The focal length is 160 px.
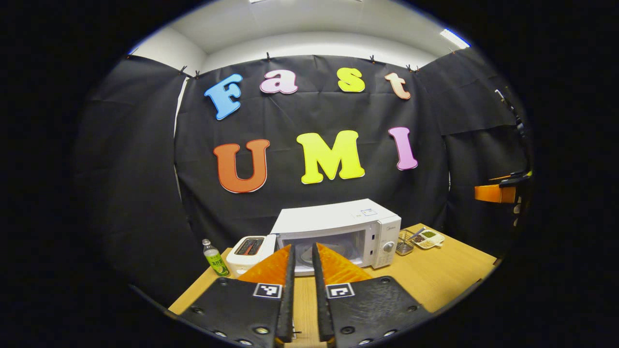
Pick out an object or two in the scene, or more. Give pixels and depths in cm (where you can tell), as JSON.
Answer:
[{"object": "wooden table", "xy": [435, 275]}, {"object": "microwave oven", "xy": [338, 232], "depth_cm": 39.8}]

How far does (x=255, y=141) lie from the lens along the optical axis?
73.2cm

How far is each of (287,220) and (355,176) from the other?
1.513 ft

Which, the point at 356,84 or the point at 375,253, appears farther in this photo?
the point at 356,84

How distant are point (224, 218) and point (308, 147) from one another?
1.984ft

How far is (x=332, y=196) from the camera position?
772 millimetres

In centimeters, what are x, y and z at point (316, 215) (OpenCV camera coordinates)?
(3.5, 15.4, 52.2)

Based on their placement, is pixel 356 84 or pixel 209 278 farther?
pixel 356 84

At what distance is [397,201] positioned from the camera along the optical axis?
2.557 ft

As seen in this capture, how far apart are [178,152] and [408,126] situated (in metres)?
1.35

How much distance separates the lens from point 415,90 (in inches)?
28.29

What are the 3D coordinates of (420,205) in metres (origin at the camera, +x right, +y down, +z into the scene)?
(0.718, 0.211, 0.774)

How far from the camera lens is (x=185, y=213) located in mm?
619

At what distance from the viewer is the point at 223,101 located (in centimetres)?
69.0

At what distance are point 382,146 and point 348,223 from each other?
0.59 meters

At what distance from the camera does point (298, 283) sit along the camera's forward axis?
1.311 feet

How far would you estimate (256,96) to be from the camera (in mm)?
732

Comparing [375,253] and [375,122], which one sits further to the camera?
[375,122]
